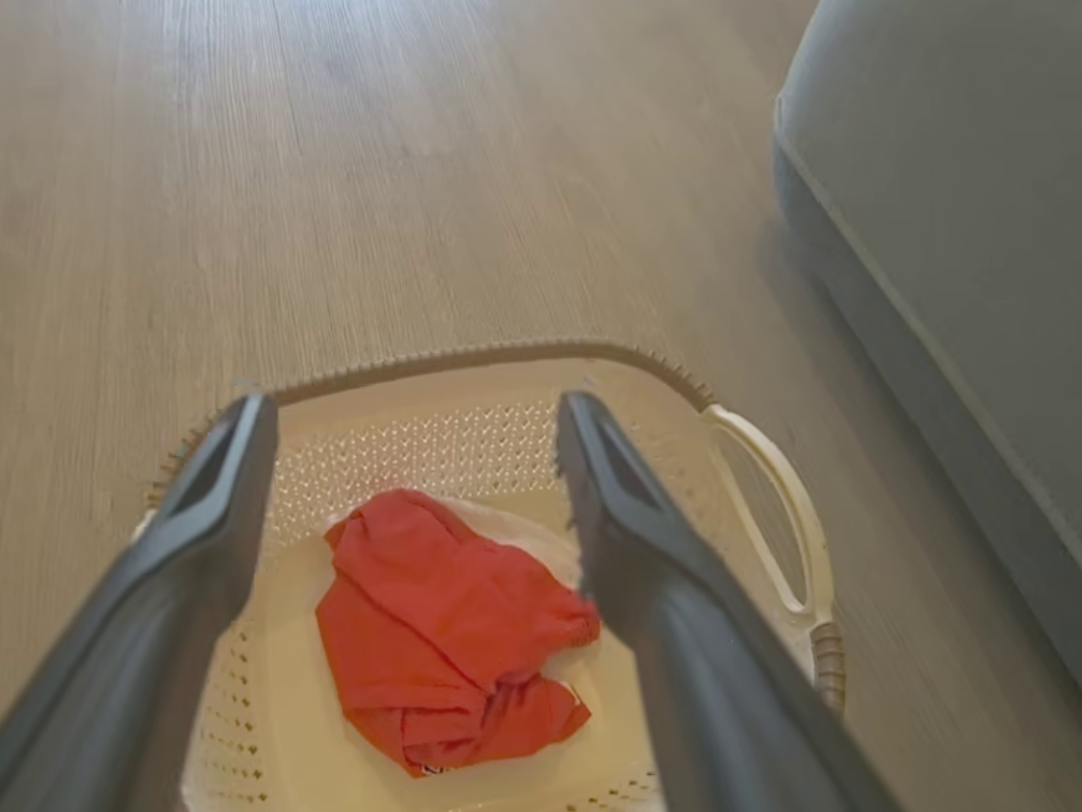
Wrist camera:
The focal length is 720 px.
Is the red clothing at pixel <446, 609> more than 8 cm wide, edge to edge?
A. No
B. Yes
B

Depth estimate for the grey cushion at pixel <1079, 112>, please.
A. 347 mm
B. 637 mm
A

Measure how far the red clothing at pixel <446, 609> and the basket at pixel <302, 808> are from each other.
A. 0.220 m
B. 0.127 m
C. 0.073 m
B

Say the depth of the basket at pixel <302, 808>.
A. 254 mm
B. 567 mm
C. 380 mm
C

